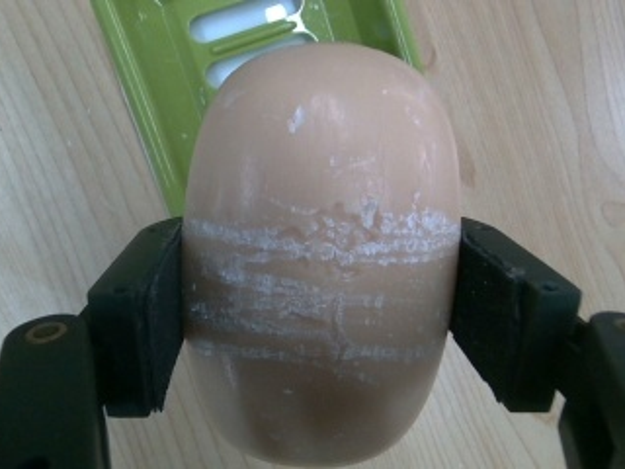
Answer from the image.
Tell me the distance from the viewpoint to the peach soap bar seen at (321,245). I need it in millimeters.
69 mm
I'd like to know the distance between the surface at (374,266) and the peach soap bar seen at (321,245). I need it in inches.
0.4 in
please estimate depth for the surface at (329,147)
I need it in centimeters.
6.8 cm
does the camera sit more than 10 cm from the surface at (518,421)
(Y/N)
Y
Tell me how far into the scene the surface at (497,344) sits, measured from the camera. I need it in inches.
3.0 in
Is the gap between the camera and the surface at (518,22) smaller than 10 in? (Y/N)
Y
